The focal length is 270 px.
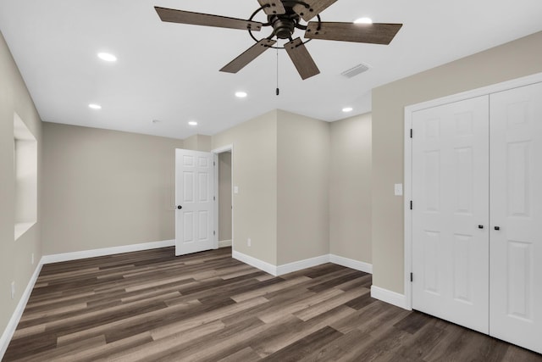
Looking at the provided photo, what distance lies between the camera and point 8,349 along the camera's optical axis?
7.26ft

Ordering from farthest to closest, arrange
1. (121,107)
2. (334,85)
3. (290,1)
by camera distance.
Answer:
(121,107)
(334,85)
(290,1)

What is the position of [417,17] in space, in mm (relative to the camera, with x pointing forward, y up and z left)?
(1924, 1183, -1058)

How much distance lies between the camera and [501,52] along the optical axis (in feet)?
7.56

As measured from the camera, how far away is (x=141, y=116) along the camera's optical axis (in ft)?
14.7

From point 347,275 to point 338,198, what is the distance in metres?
1.27

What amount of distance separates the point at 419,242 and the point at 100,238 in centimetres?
558

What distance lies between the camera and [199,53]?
96.0 inches

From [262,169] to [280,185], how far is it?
0.47 m

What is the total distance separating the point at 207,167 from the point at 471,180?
4.62 metres

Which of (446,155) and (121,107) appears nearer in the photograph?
(446,155)

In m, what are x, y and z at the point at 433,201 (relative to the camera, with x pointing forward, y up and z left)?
(2.72, -0.21, -1.66)

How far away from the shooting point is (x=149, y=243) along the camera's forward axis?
585cm

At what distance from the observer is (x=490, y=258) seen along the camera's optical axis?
2.35 metres

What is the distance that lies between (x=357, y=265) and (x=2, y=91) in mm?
4665

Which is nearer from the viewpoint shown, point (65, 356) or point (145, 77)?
point (65, 356)

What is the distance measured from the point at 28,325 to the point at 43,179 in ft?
10.2

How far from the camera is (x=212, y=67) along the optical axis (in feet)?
8.86

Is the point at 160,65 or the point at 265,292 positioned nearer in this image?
the point at 160,65

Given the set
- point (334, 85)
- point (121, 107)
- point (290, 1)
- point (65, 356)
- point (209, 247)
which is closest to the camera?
point (290, 1)

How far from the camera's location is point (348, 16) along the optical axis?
194cm

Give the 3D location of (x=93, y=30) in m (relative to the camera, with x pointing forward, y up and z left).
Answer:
(2.08, 1.18, 1.39)

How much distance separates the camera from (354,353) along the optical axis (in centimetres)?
215
